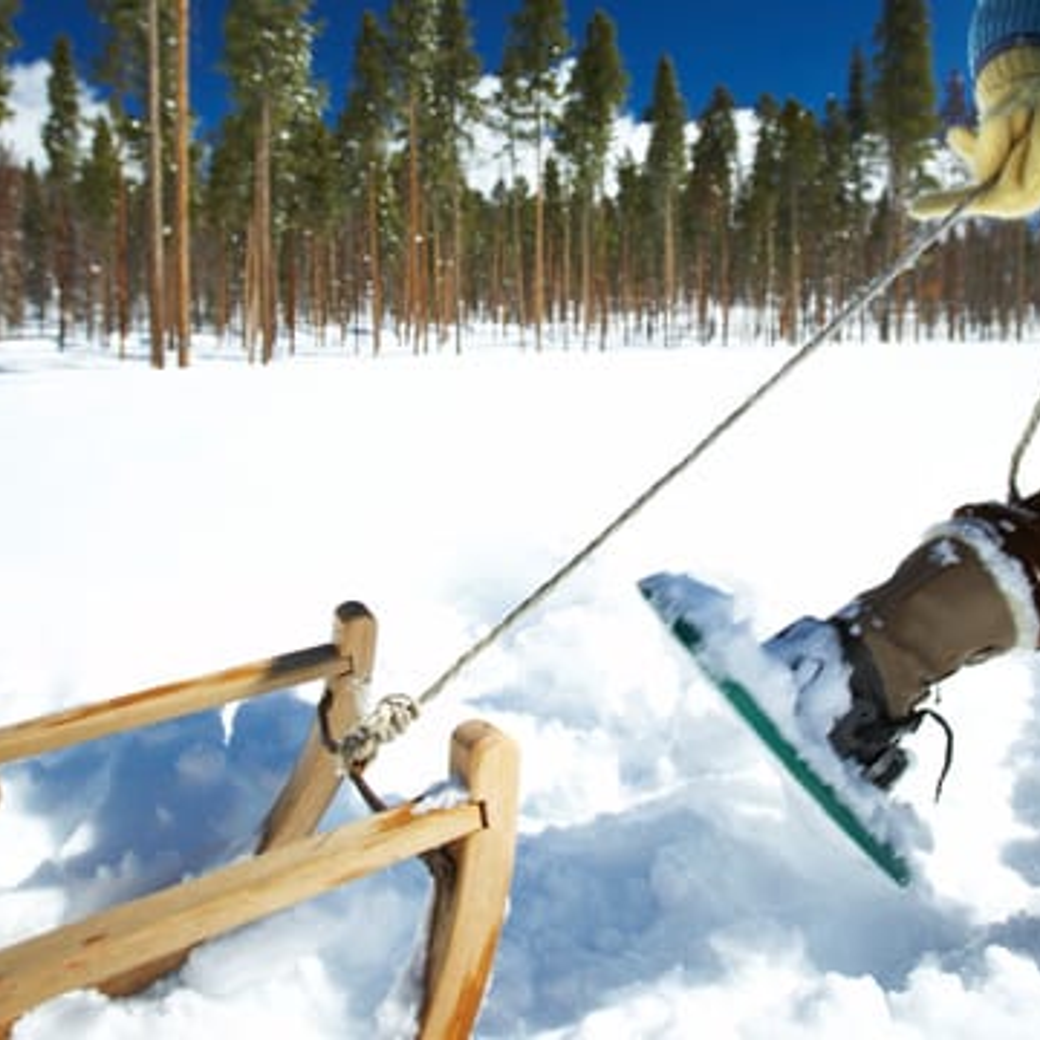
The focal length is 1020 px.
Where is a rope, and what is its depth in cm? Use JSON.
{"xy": [408, 706], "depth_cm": 112.9}
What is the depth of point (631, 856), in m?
1.444
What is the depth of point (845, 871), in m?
1.367
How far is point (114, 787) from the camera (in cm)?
157.4
